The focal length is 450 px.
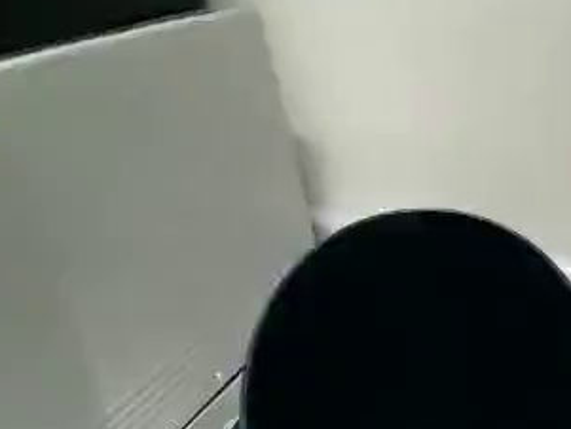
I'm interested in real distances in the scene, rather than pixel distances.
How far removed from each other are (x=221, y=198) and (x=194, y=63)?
0.103 m

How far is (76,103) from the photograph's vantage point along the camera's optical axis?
0.330 meters

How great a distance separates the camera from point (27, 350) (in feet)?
1.081

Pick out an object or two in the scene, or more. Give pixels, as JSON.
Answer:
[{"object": "dark blue cup", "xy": [422, 384]}]

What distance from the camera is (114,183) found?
354 mm

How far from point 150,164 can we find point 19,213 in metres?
0.087

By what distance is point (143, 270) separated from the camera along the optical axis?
38.3cm

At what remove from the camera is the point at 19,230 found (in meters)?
0.316

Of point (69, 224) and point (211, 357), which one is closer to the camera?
point (69, 224)

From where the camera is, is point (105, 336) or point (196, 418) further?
point (196, 418)

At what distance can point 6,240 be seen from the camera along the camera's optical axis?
0.312m

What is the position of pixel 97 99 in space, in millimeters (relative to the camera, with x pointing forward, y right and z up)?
(338, -109, 67)

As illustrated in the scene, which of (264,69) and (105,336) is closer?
(105,336)

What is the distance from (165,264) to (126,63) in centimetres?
14.3

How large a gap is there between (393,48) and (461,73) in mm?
69

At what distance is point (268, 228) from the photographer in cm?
46.7

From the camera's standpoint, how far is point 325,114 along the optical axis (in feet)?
1.698

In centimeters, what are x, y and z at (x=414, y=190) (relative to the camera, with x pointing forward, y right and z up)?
(48.6, 13.7, 2.7)
